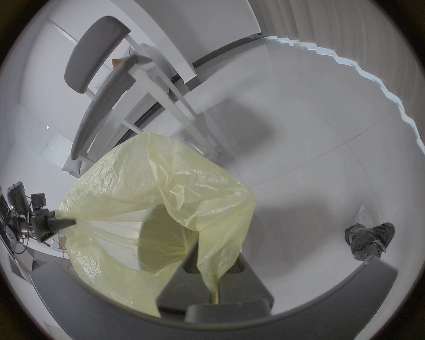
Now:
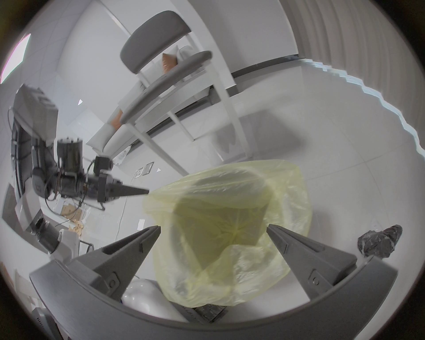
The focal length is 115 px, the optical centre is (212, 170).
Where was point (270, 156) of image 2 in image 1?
[238, 152]
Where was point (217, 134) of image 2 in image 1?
[183, 134]
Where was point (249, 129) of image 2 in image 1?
[214, 123]
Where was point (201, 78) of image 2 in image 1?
[132, 89]
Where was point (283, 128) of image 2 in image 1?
[249, 116]
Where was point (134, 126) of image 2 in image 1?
[87, 157]
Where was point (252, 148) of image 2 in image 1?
[218, 146]
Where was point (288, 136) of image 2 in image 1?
[255, 125]
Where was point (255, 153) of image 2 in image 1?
[222, 151]
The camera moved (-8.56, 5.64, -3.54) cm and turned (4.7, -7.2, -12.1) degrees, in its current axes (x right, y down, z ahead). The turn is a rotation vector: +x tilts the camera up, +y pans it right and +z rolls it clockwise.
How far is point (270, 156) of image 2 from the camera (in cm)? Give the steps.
Match in image 1: (238, 152)
Lens distortion: too large to triangulate
Depth by eye ≈ 47.3 cm
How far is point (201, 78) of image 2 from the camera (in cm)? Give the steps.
Match in image 1: (132, 89)
Lens distortion: too large to triangulate
Depth by eye ≈ 27.1 cm
